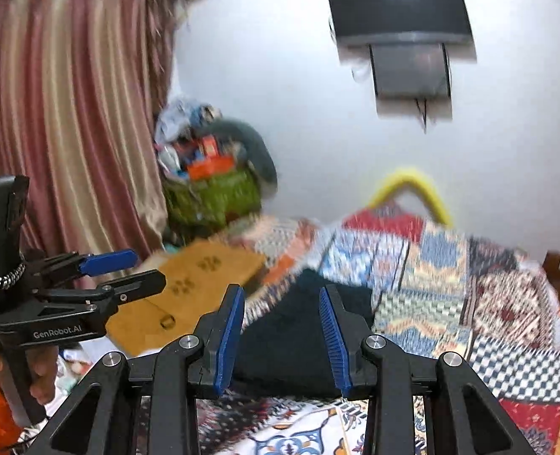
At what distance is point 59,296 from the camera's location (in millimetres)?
116

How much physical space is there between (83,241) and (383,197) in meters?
1.798

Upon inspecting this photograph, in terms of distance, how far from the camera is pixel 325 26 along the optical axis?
3.777 ft

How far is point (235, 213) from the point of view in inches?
64.20

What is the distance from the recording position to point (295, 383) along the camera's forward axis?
0.350 meters

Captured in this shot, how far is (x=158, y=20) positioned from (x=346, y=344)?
2.364 metres

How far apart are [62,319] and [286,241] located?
93.2 centimetres

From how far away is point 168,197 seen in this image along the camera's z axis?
68.01 inches

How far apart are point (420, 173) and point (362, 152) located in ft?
1.165

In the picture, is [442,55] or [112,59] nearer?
[442,55]

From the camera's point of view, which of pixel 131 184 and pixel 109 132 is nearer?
pixel 109 132

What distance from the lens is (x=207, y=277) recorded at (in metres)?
0.786

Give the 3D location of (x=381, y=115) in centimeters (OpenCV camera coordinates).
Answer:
(55.2, -60.7, 125.1)

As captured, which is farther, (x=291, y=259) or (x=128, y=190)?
(x=128, y=190)

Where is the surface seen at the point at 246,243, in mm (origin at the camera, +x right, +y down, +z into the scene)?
(-128, 64, 1009)

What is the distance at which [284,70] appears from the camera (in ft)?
4.606

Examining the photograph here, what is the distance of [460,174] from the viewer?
114.9cm
